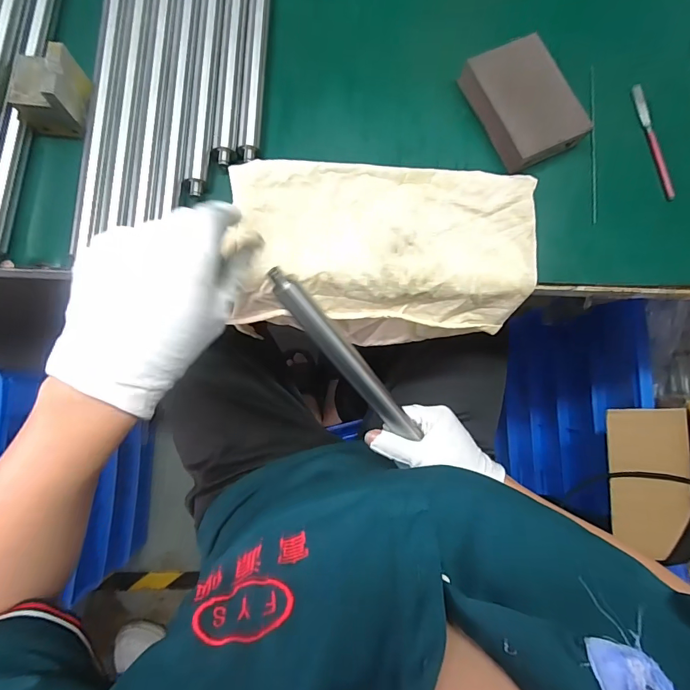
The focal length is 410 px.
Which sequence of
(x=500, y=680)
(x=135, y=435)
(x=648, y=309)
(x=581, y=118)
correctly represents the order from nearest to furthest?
(x=500, y=680)
(x=581, y=118)
(x=648, y=309)
(x=135, y=435)

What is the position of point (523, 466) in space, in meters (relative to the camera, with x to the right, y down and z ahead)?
(0.394, 0.269, 0.902)

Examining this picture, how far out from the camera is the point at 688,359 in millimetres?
599

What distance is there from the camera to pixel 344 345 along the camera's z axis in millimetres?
293

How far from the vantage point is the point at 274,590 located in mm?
206

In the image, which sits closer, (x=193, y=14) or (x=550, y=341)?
(x=193, y=14)

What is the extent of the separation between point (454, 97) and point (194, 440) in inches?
16.82

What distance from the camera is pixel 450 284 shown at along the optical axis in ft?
1.079

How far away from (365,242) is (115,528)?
847mm

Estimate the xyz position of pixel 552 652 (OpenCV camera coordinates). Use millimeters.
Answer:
(84, 124, 165)

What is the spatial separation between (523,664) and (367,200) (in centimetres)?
30.1

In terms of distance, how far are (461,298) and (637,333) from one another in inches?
15.25

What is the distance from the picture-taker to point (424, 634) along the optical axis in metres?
0.181

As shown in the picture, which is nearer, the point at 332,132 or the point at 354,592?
the point at 354,592

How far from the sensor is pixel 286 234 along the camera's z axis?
31.9 centimetres

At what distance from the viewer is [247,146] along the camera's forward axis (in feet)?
1.063

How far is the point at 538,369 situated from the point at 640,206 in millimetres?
527

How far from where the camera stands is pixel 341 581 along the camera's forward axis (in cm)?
20.9

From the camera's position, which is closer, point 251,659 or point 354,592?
point 251,659

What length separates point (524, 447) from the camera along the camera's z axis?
893 millimetres

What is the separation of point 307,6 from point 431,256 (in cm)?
25.2

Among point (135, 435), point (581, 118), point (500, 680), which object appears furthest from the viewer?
point (135, 435)

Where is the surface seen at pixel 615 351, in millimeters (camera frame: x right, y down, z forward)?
(402, 10, 606)
